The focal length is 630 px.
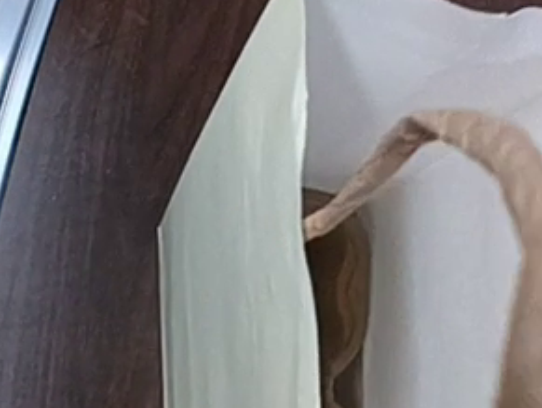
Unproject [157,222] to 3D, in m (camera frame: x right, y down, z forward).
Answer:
(-0.070, 0.011, 0.385)

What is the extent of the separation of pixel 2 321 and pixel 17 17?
0.663 ft

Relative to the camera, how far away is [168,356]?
35.8 cm

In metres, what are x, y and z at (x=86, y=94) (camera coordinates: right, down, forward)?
(-0.117, -0.072, 0.392)

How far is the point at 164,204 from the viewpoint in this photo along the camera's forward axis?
0.389m

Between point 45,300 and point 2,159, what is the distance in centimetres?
9.3

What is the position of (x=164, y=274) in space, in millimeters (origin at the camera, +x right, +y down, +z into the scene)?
(-61, 41, 361)

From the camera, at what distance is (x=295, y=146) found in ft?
0.414

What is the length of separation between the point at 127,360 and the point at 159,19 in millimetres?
228

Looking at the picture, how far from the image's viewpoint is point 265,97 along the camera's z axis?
0.148m

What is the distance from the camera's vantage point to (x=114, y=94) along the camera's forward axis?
0.397 meters

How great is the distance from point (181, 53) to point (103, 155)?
90 mm

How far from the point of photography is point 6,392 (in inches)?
13.12

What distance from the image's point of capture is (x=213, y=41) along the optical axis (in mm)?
426

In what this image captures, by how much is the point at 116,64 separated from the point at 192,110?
0.196 feet

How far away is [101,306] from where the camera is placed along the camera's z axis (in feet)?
1.186

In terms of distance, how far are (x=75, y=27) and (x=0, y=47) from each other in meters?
0.052

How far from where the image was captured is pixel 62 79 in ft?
1.280
